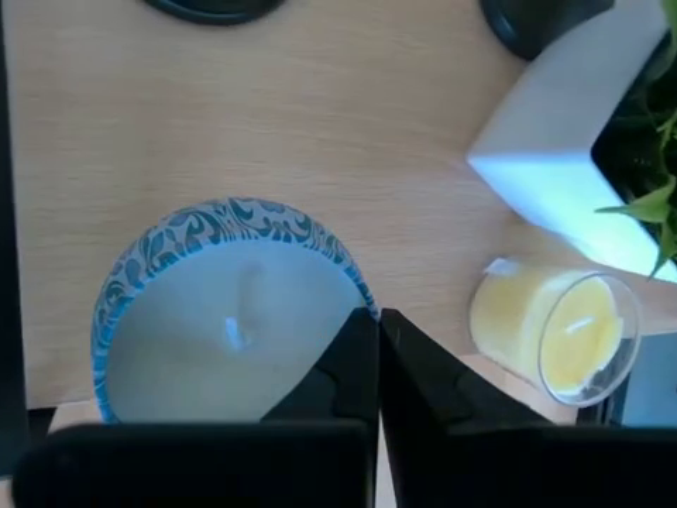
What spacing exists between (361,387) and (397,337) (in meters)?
0.021

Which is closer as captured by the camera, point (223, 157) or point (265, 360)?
point (265, 360)

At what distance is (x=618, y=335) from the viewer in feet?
0.587

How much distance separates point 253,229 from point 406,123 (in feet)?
0.309

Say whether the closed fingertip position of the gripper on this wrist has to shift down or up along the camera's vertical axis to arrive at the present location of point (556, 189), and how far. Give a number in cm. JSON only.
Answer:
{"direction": "up", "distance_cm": 3.8}

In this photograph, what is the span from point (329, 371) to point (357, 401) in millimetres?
10

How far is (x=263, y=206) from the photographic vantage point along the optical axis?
106 millimetres

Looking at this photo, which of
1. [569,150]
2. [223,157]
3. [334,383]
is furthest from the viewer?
[223,157]

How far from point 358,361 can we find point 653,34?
12.4 centimetres

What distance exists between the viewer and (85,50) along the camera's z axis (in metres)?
0.131

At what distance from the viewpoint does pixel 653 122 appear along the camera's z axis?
4.40 inches

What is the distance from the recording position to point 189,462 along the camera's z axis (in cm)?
3.4

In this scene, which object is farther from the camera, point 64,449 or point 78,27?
point 78,27

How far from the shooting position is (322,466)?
0.114 feet

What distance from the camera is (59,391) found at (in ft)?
0.470

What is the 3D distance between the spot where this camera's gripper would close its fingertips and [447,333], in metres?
0.095

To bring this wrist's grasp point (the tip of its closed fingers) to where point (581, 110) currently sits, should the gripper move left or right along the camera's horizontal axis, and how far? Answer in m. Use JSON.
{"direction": "right", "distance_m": 0.061}

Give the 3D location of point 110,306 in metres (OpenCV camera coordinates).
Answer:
(-0.048, 0.011, 0.096)

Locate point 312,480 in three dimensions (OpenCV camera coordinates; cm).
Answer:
(-0.2, 1.7, 3.5)

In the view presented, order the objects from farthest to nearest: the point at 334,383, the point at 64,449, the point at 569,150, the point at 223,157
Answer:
the point at 223,157, the point at 569,150, the point at 334,383, the point at 64,449

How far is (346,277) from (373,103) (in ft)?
0.278

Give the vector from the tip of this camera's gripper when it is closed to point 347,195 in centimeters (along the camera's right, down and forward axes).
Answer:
(-0.7, -4.0, 5.9)

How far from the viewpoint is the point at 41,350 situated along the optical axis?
13.9cm

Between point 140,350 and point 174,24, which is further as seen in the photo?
point 174,24

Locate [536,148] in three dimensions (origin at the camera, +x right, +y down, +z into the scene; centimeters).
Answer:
(6.2, -3.3, 14.3)

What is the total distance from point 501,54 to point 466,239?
0.075m

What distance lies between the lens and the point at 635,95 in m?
0.118
